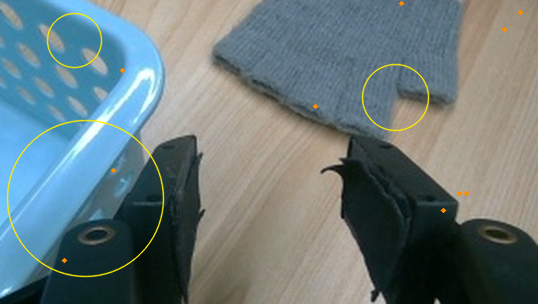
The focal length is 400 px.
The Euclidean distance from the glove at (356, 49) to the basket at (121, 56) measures 14.9 cm.
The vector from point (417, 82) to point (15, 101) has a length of 18.7 cm.
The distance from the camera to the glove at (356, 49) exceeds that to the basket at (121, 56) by 12.1 cm.
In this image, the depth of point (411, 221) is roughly 7.8 cm.
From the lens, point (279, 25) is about 21.8 cm away.
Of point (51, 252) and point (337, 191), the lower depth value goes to point (51, 252).
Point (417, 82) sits 20.9 cm from the camera.
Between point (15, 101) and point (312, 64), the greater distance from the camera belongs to point (312, 64).
